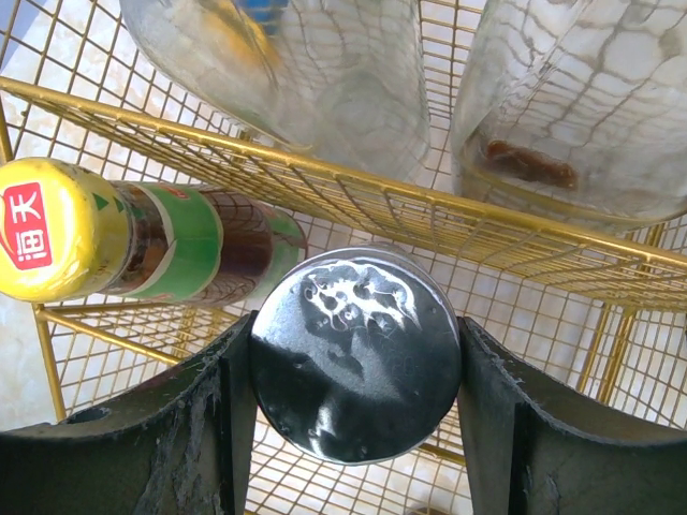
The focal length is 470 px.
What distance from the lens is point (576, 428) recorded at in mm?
62

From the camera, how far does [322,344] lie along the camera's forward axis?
119 mm

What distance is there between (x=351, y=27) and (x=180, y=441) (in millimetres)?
86

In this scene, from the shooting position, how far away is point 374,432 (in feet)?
0.388

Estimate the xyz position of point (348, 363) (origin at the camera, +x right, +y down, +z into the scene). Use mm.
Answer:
(1, 27, 119)

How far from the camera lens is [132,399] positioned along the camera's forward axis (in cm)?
8.3

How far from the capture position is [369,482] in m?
0.315

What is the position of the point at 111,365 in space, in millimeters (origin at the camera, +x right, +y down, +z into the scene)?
(-175, 82, 360)

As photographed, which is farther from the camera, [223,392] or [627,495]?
[223,392]

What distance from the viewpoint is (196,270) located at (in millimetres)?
153

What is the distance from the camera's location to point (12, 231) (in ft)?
0.348

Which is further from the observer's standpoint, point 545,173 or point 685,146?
point 545,173

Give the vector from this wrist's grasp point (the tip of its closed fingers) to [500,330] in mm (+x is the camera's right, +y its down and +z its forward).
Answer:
(97, 27, 148)

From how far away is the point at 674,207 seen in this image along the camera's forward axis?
0.092 metres

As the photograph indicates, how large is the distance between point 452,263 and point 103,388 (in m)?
0.278

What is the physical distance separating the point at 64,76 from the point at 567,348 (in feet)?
1.390

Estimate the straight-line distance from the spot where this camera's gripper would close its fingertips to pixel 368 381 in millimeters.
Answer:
32

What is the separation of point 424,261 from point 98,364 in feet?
0.848

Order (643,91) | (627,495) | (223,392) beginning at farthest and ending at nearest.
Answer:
(223,392) → (643,91) → (627,495)

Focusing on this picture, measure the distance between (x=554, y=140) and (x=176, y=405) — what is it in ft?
0.272

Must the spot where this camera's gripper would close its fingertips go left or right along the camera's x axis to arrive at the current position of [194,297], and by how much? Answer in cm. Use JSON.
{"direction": "left", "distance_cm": 5.8}

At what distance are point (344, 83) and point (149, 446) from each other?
0.088 metres

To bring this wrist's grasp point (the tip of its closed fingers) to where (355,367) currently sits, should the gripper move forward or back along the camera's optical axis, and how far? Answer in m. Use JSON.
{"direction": "back", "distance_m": 0.030}

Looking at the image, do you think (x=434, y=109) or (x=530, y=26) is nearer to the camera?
(x=530, y=26)

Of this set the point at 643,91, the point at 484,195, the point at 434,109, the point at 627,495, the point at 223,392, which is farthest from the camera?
the point at 434,109

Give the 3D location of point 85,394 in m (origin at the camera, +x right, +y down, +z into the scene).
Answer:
(-0.197, 0.105, 0.365)

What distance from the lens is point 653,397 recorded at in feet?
0.910
